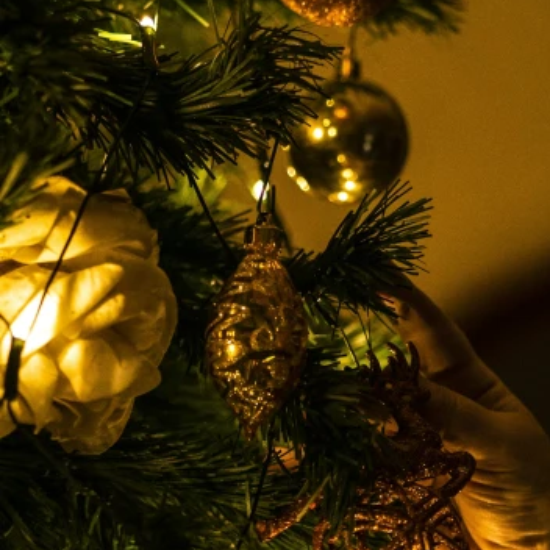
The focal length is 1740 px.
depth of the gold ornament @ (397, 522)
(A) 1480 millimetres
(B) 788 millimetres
(B)
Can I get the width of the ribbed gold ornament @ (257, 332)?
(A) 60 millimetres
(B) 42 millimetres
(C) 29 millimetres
(B)
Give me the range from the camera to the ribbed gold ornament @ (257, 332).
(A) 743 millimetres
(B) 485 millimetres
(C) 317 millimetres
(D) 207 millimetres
(A)
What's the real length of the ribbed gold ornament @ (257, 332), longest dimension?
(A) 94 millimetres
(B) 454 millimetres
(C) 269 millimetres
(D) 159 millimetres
(A)
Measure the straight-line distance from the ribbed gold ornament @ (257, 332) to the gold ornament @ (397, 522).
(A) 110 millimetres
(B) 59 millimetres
(A)
